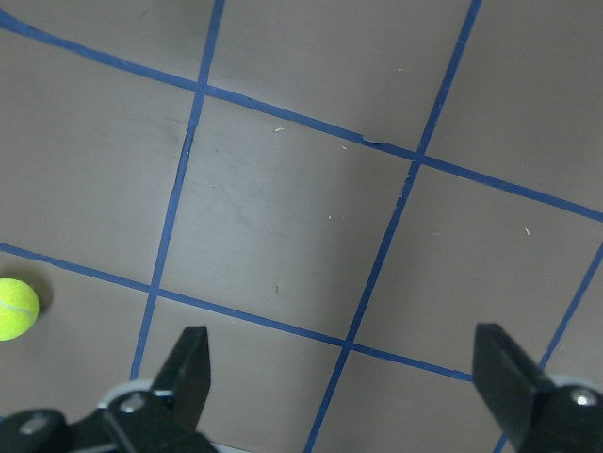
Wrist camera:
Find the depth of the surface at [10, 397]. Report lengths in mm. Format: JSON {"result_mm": 555}
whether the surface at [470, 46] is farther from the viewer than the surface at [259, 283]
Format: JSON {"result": false}
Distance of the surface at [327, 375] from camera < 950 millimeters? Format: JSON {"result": true}
